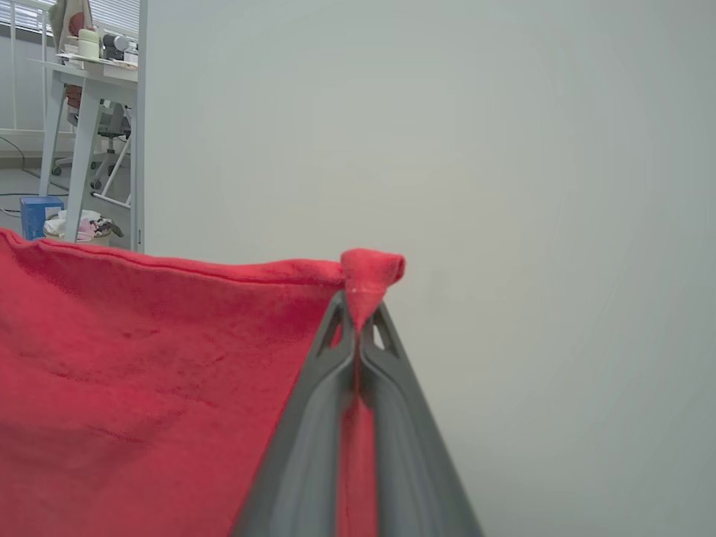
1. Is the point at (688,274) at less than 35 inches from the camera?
Yes
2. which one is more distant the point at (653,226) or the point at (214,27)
The point at (214,27)
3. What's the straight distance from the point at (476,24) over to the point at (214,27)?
16.5 inches
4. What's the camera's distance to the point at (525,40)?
15.2 inches
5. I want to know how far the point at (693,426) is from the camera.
15.8 inches
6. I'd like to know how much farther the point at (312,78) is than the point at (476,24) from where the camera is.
4.3 inches
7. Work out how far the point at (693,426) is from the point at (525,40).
18.0 inches
